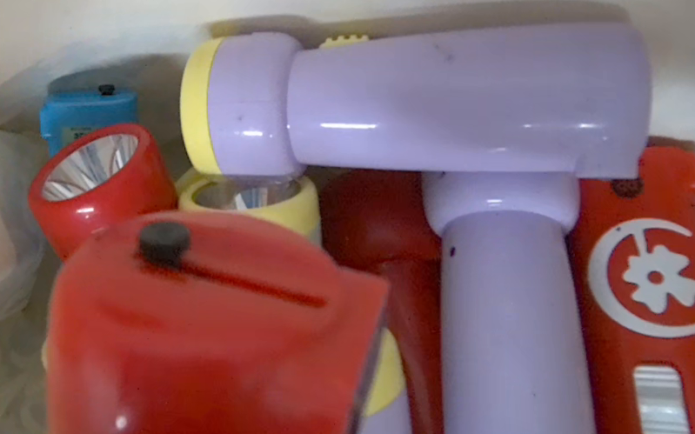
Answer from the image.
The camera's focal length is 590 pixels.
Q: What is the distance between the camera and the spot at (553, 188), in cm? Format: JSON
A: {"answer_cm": 18.5}
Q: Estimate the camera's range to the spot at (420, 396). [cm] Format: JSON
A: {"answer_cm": 19.5}
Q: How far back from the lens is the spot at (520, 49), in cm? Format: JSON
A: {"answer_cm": 15.6}
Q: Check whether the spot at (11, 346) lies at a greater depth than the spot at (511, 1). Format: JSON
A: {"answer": true}
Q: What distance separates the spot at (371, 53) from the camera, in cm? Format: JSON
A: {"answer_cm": 16.3}
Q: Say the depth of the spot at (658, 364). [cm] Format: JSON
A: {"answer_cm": 18.7}
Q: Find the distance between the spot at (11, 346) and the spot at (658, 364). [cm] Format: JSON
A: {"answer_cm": 22.6}
